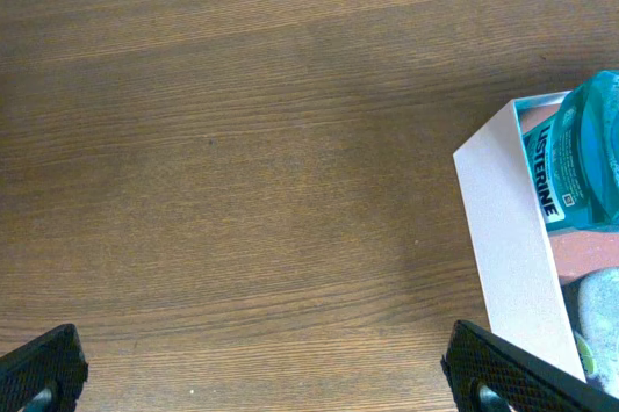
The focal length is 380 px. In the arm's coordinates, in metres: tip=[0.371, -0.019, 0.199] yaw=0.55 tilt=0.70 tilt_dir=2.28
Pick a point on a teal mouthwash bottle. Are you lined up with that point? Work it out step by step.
Teal mouthwash bottle: pixel (583, 143)
Spot straight below the gripper: (300, 313)
Gap right in the picture ≈ 0.141 m
Gap up in the picture ≈ 0.083 m
Picture right, in the arm's axes = (cos(yaw), sin(yaw)) = (cos(0.55), sin(0.55)) = (0.853, 0.523)
Picture up, in the arm's axes = (-sin(yaw), cos(yaw)) = (-0.523, 0.853)
Move = gap right * picture right + gap up * picture up = 0.141 * (0.853, 0.523) + 0.083 * (-0.523, 0.853) = (0.077, 0.145) m
New position = tip + move = (0.371, -0.019) + (0.077, 0.145) = (0.448, 0.126) m
Length of the move = sqrt(0.077^2 + 0.145^2) = 0.164 m
Lined up (within 0.02 m)? 0.164 >= 0.02, so no
